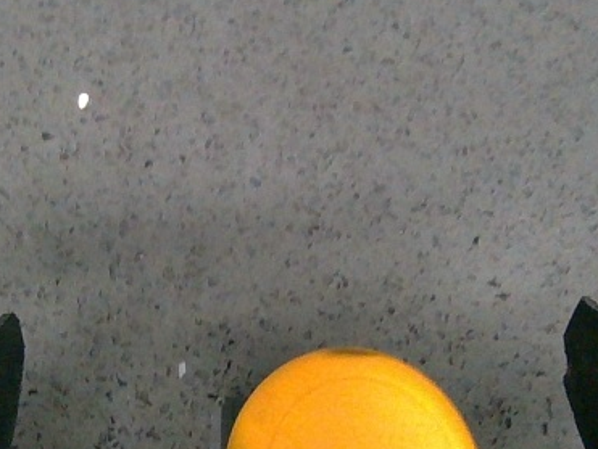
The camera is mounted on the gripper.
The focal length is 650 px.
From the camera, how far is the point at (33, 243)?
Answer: Around 16.7 cm
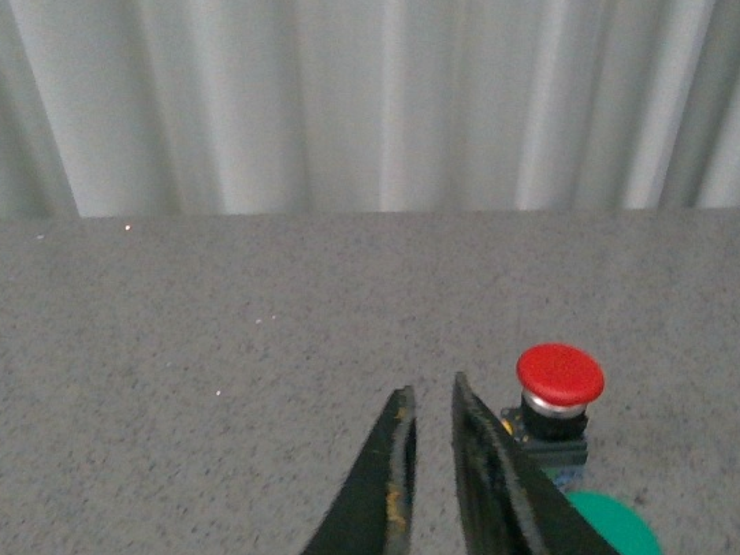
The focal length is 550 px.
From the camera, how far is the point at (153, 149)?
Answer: Around 56.0 cm
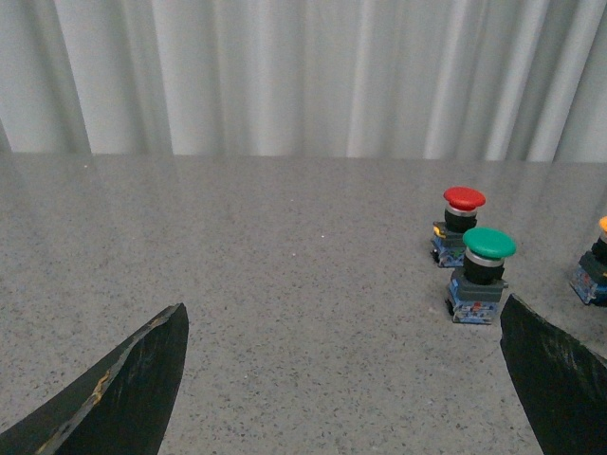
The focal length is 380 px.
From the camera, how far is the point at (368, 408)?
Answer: Around 24.4 cm
